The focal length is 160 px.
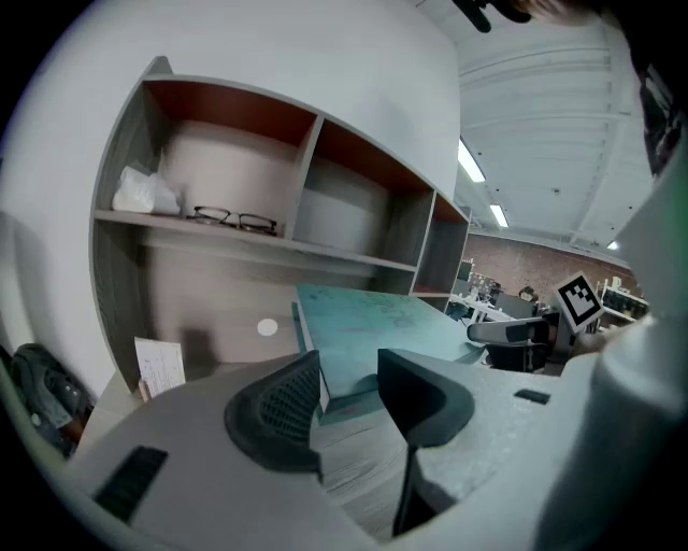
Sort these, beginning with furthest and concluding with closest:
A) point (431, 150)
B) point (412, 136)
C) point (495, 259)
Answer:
point (495, 259) → point (431, 150) → point (412, 136)

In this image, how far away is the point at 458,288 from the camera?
2.14 meters

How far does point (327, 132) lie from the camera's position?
0.752 feet

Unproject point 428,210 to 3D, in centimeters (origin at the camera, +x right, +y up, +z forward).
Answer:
(19.9, 15.4, 35.7)

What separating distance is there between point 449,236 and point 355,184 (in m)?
0.40

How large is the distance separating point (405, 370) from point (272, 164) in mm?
387

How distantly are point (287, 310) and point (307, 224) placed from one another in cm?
21.3

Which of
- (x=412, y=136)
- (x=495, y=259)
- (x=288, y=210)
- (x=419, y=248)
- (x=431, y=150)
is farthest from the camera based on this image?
(x=495, y=259)

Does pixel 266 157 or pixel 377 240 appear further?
pixel 377 240

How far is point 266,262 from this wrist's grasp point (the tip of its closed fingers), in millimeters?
293

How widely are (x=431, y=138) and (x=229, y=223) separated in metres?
0.70

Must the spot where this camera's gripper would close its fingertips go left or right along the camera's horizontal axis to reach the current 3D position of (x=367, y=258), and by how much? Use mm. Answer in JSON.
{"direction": "right", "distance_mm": 29}

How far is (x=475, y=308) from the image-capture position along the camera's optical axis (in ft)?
6.15

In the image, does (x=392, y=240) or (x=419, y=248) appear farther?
(x=392, y=240)

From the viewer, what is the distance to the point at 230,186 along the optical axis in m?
0.25

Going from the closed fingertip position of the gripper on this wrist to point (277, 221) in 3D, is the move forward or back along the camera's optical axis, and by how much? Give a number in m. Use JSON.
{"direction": "forward", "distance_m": 0.198}

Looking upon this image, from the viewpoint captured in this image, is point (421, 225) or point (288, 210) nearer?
point (288, 210)

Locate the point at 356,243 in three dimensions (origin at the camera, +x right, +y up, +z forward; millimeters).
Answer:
(26, 80, 430)

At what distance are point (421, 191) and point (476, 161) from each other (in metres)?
2.07

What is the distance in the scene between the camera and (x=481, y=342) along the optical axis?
162 mm

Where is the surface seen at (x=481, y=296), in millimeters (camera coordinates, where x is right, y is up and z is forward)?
(2031, -351, 2031)

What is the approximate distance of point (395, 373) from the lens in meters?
0.08

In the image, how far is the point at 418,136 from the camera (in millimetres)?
429

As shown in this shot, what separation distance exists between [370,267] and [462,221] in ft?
1.23

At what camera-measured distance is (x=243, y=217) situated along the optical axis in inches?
11.02

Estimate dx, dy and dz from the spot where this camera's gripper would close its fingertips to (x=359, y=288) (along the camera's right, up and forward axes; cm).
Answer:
(3.0, 0.7, 36.5)

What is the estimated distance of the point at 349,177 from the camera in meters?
0.37
